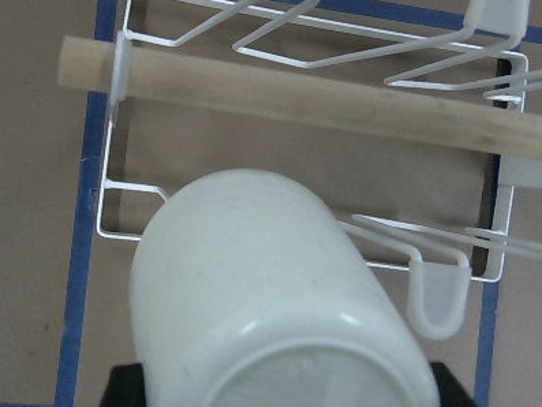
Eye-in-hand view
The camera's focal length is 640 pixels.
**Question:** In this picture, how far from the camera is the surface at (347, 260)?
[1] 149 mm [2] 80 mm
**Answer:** [1] 149 mm

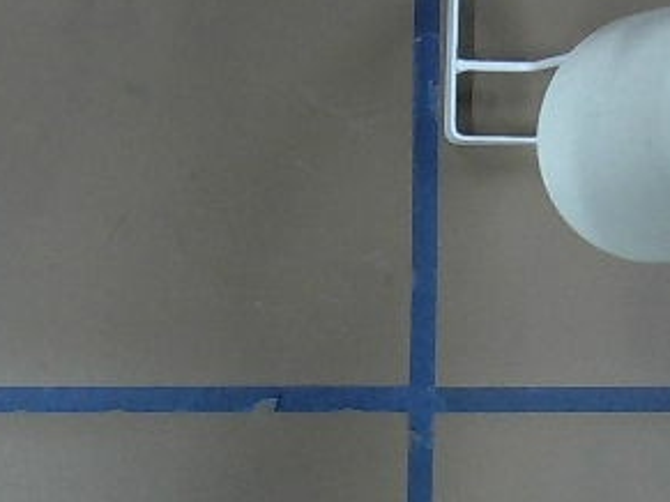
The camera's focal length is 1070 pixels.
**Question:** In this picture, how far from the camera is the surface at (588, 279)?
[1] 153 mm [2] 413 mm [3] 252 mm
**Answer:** [2] 413 mm

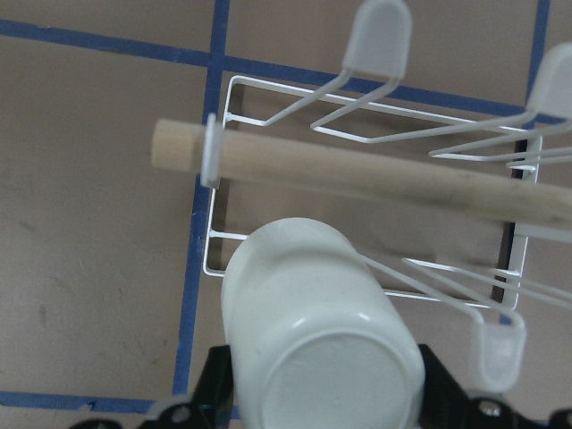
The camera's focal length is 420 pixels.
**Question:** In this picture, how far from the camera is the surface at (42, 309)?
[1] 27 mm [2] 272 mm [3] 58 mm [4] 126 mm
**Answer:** [2] 272 mm

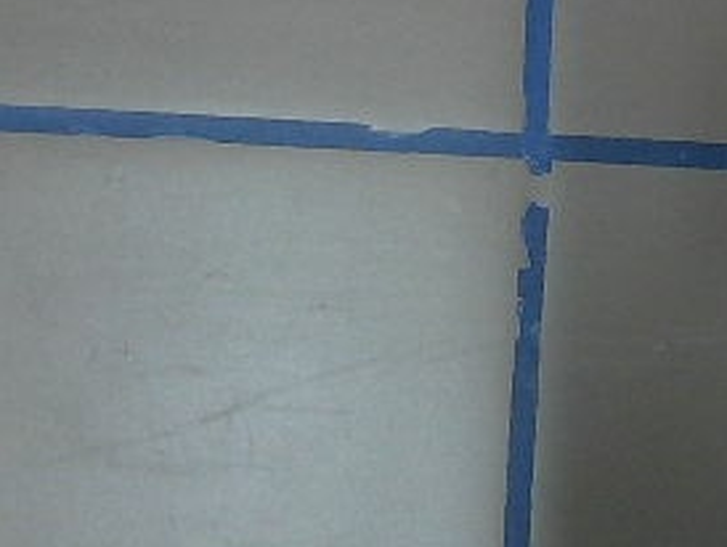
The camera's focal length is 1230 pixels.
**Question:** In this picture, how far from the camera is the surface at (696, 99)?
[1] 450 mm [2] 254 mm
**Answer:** [1] 450 mm

